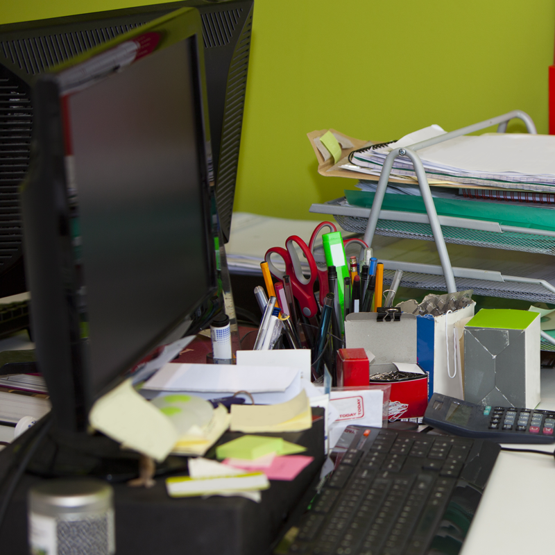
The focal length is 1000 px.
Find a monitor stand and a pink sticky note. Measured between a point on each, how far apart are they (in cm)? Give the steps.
Monitor stand: pixel (89, 456), depth ≈ 97.0 cm
Pink sticky note: pixel (283, 467), depth ≈ 98.2 cm
Offset across the image ≈ 18.8 cm
Depth offset = 98.2 - 97.0 = 1.2 cm
Total distance = √(offset across the image² + depth offset²) = √(18.8² + 1.2²) = 18.8 cm
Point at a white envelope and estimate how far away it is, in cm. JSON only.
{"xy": [229, 381], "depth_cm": 112.4}
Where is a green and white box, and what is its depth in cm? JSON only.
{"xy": [502, 359], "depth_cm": 127.7}
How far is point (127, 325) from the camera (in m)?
0.999
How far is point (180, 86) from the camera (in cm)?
117.9
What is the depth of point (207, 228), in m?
1.271
